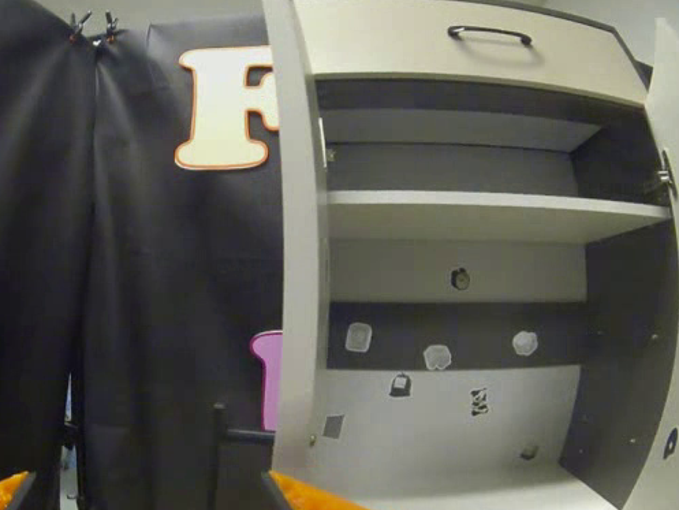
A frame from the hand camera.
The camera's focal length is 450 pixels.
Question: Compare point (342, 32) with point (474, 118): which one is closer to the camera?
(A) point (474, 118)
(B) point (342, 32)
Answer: (B)

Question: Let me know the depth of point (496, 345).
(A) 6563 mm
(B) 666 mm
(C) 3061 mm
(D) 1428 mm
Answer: (B)

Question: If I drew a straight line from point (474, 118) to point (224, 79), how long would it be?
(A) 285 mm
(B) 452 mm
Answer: (B)

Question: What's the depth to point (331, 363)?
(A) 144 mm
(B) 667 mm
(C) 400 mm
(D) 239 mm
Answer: (B)

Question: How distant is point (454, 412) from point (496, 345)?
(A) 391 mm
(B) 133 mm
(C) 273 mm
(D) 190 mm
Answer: (B)

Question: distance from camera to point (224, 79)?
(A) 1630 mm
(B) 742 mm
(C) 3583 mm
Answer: (B)

